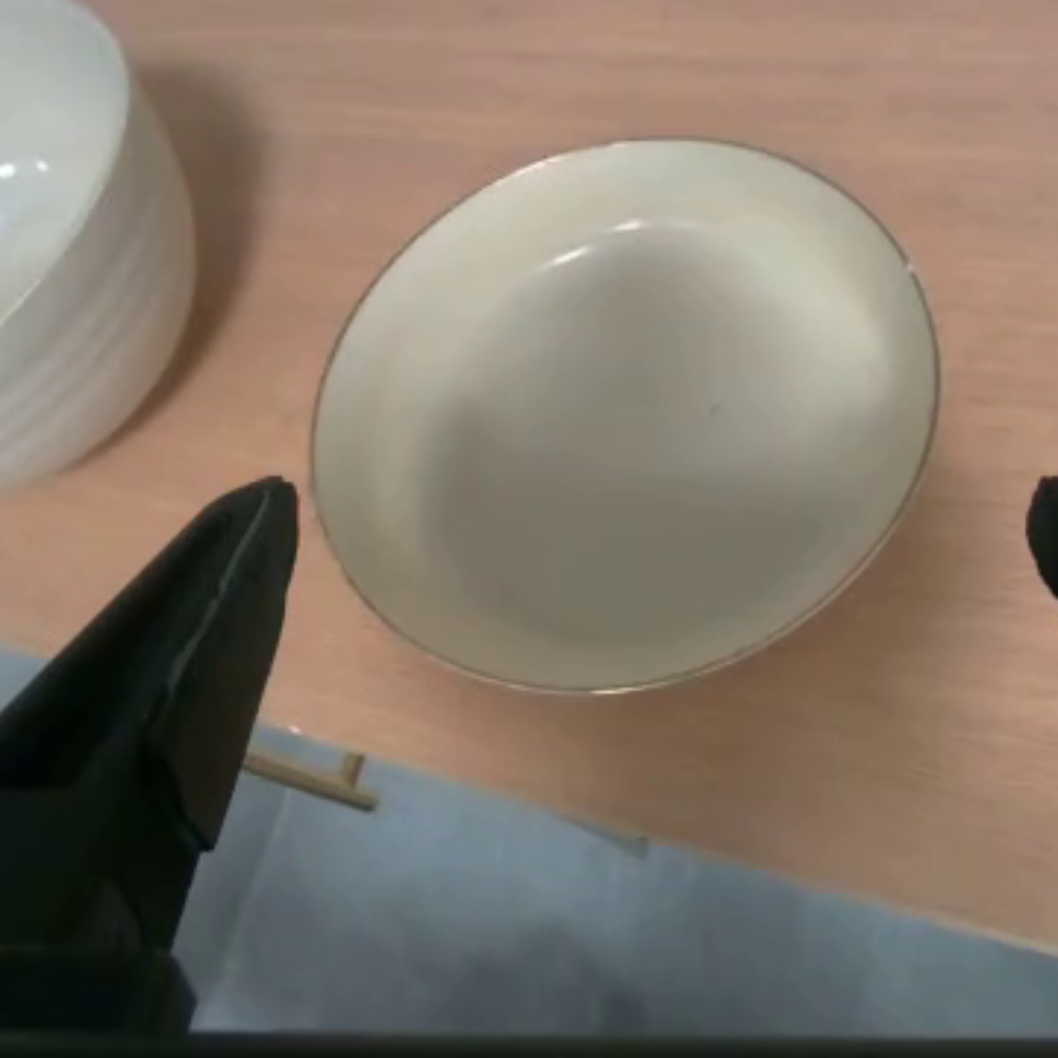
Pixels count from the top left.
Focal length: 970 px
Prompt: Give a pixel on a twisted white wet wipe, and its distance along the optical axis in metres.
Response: Not in the image

